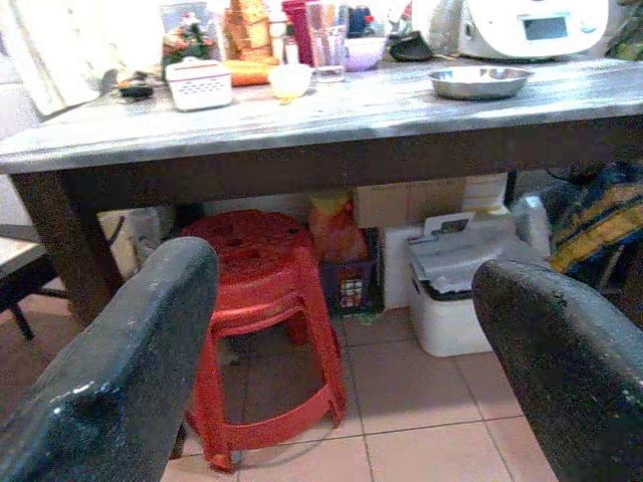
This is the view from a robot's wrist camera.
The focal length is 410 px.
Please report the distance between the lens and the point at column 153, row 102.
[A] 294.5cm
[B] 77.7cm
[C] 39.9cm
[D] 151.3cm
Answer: [B]
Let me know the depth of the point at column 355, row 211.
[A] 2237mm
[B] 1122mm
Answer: [B]
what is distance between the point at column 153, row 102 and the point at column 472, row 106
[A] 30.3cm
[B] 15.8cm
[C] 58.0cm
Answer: [C]
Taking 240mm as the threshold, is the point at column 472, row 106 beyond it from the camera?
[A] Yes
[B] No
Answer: [A]
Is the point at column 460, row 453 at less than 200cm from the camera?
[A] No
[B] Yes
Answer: [B]
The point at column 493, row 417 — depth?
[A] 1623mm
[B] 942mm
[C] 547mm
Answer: [B]
